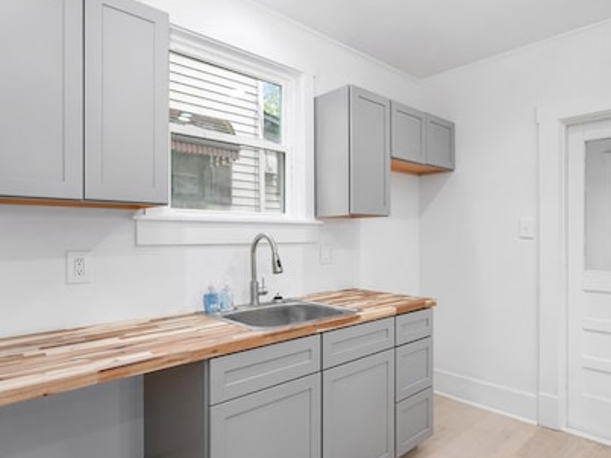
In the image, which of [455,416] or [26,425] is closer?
[26,425]

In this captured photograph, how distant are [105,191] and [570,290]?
112 inches

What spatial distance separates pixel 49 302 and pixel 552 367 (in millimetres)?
2939

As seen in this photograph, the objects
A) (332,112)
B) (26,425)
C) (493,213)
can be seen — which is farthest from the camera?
(493,213)

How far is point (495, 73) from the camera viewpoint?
10.2 ft

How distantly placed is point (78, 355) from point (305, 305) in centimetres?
122

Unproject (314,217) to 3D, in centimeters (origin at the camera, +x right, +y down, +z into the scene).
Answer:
(6, -7, 271)

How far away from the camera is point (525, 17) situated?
2569 millimetres

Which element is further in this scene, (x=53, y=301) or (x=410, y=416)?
(x=410, y=416)

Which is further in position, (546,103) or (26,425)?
(546,103)

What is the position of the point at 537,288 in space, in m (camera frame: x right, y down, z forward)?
(1.59, 0.41, 2.84)

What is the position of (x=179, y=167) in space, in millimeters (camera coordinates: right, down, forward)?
(-641, -311, 2189)

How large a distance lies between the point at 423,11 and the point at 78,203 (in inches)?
84.9

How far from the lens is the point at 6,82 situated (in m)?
1.42

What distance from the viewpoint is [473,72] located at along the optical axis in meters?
3.22

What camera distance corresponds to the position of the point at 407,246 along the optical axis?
136 inches

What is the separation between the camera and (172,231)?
6.78 feet

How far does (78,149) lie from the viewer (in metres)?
1.56

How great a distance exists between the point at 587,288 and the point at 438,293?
1044 mm

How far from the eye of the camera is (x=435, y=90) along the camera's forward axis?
11.4 feet

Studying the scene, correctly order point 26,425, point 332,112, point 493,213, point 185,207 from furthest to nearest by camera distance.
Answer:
point 493,213 > point 332,112 > point 185,207 > point 26,425

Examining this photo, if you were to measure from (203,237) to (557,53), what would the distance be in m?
2.57

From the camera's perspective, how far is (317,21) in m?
2.66
